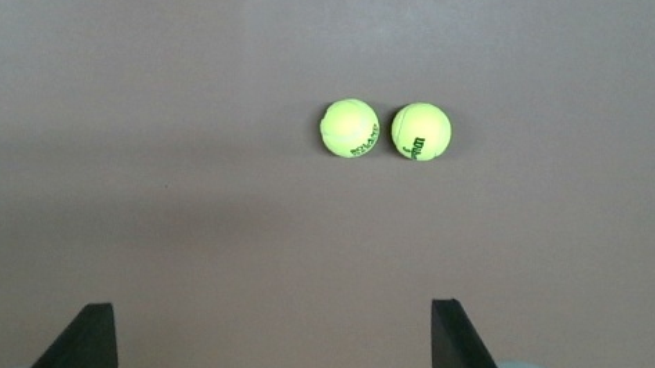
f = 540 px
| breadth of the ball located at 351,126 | 6.5 cm |
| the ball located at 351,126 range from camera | 59.1 cm |
